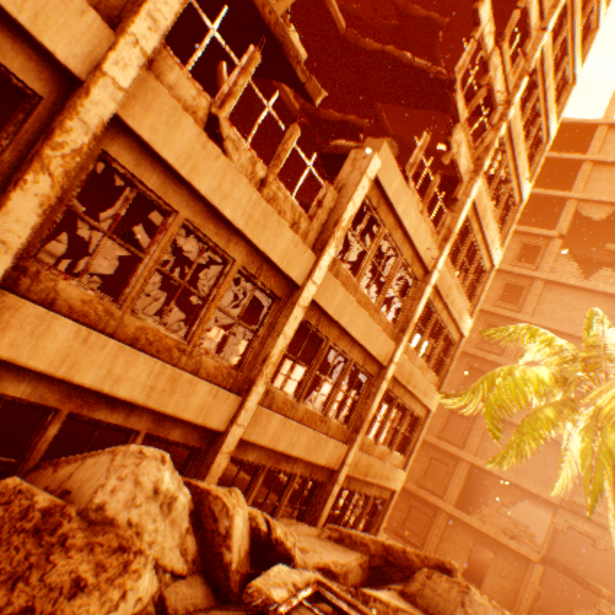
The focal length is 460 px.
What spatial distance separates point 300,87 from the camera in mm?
7803

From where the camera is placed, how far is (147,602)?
4.63 m

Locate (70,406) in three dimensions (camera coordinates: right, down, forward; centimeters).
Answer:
(-308, 128, 594)

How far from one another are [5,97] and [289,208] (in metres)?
5.09

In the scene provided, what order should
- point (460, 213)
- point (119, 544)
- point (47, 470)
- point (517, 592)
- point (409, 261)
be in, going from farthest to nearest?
point (517, 592), point (460, 213), point (409, 261), point (47, 470), point (119, 544)

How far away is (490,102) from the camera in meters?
14.0

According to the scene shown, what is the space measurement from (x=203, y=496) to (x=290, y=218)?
4.74m

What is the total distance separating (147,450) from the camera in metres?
4.98

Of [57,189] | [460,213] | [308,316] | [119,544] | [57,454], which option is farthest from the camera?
[460,213]

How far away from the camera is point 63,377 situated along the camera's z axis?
5.62 meters

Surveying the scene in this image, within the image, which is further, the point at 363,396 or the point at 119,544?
the point at 363,396

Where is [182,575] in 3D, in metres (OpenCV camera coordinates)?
(-1.55, 3.27, 5.72)

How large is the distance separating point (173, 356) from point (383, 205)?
6045mm

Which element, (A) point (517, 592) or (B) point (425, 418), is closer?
(B) point (425, 418)

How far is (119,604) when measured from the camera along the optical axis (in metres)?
4.17

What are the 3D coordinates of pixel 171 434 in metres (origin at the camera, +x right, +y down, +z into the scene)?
(-2.20, 2.04, 7.47)

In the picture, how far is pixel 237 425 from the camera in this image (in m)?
8.39

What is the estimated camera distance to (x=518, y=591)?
24.6 metres

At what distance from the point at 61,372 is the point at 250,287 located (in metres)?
7.69

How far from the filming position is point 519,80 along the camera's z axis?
48.2 ft

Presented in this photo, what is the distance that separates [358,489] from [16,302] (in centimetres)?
1154

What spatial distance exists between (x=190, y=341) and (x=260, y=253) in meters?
1.90
